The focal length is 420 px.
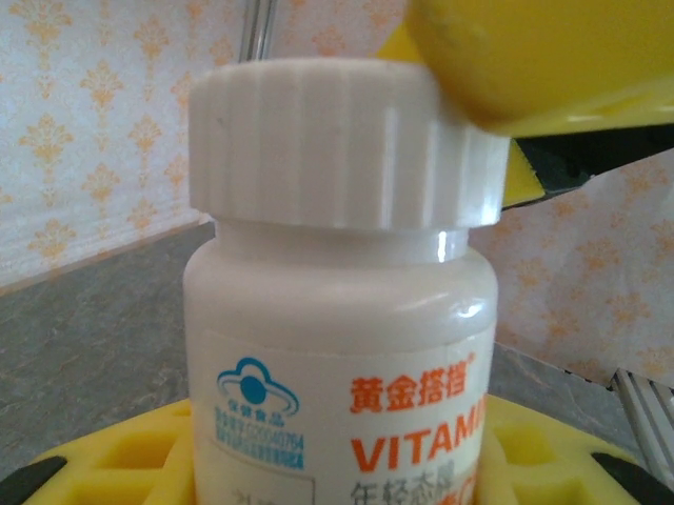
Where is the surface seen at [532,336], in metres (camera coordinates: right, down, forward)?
(0.331, 0.137, 0.680)

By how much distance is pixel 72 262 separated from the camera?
54.0cm

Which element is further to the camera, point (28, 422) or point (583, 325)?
point (583, 325)

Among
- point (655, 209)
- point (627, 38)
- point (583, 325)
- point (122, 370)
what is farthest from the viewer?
point (583, 325)

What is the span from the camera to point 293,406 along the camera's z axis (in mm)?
49

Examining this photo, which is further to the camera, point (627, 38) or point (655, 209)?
point (655, 209)

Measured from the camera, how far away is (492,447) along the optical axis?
65 millimetres

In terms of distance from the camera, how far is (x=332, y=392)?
0.157 ft

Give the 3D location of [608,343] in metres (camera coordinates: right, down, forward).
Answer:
(0.431, 0.141, 0.641)

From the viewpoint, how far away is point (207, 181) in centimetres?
5.4

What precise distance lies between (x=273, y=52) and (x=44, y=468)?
74.9 centimetres

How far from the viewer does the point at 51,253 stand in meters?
0.512

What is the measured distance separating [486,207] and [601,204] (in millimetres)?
653

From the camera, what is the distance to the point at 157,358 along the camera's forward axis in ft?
1.389

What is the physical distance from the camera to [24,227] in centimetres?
47.0

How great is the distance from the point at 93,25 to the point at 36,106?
0.112 m

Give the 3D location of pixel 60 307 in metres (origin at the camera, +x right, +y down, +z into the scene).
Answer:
(-0.301, 0.060, 0.455)

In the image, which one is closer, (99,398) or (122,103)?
(99,398)

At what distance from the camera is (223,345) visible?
2.01 inches

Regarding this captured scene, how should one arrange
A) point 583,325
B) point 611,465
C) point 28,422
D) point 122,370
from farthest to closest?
point 583,325, point 122,370, point 28,422, point 611,465

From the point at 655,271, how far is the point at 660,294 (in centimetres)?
3.5

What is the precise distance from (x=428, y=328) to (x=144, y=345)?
17.63 inches
